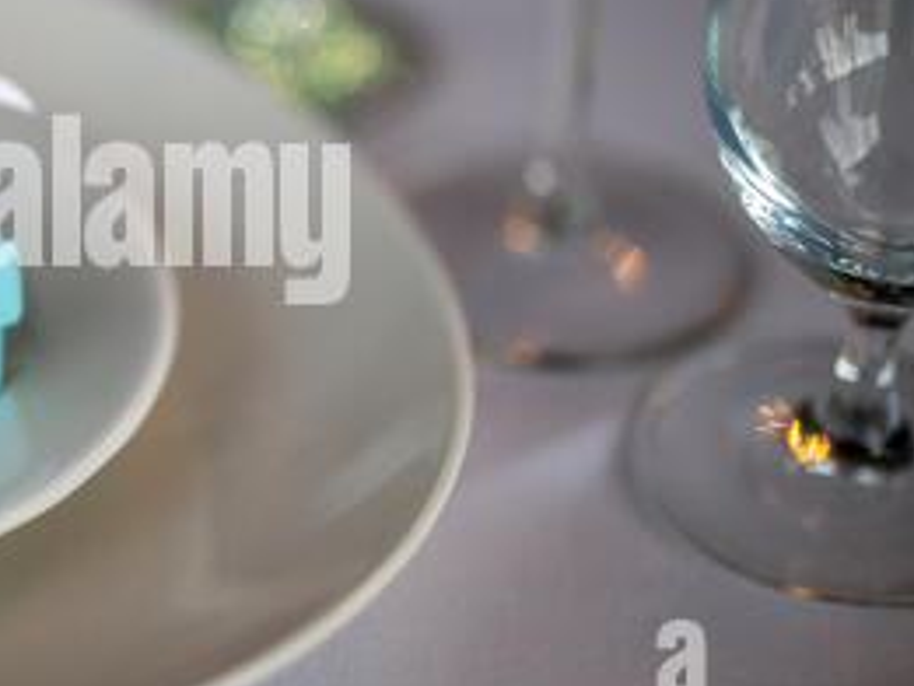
How far into the scene is the glass stem @ (572, 26), counting from the camera? I need it in cm. Answer: 64.1 centimetres
